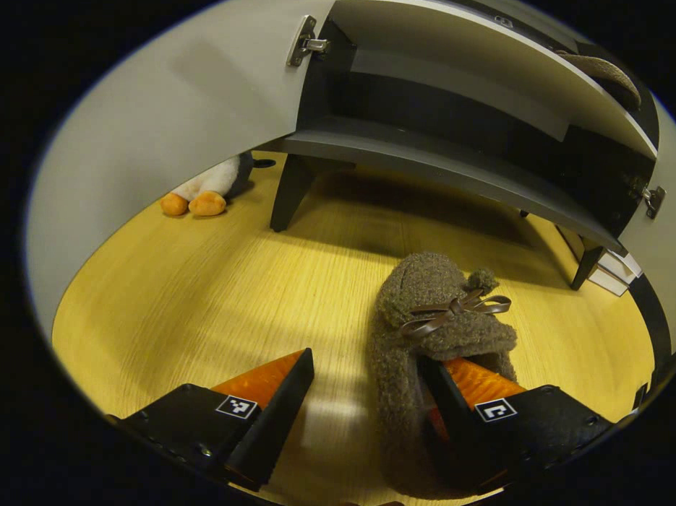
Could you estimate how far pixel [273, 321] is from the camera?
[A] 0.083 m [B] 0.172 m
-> B
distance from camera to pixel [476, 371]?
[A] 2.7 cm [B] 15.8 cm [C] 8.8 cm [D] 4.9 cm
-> C
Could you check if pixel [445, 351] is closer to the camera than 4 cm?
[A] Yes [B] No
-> B
